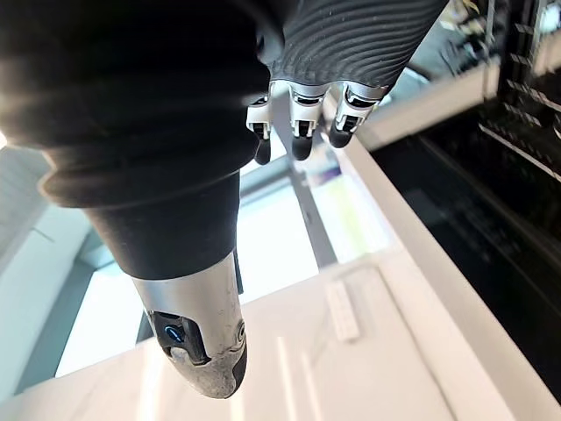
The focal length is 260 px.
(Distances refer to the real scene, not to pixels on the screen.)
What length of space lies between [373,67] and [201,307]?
92 millimetres

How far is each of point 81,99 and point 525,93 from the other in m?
0.739

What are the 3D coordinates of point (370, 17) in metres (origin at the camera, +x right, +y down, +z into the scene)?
(0.025, -0.053, 0.069)

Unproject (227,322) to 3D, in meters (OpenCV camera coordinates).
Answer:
(-0.015, 0.033, 0.086)

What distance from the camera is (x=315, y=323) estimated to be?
0.845 m

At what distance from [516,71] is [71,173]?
748mm

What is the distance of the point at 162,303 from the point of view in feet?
0.242

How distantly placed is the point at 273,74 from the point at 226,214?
5.6cm

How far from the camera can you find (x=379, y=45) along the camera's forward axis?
75 millimetres

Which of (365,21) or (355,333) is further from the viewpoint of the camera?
(355,333)

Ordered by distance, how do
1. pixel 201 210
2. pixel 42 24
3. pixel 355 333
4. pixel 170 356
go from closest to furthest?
1. pixel 42 24
2. pixel 201 210
3. pixel 170 356
4. pixel 355 333

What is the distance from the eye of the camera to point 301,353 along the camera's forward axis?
80.2 cm

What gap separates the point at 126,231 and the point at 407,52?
0.303 ft

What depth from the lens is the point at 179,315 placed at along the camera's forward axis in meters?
0.077

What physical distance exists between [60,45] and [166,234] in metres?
0.038

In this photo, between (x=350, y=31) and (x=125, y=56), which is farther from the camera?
(x=350, y=31)

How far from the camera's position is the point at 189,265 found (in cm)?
6.9

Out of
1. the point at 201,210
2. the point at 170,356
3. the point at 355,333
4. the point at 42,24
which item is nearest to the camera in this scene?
the point at 42,24

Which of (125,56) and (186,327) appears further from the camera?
(186,327)

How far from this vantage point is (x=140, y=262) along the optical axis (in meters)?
0.065

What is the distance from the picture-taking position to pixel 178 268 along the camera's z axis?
6.9 centimetres

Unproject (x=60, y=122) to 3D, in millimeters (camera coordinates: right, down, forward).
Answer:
(-36, -17, 45)

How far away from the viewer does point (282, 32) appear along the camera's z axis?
0.062m
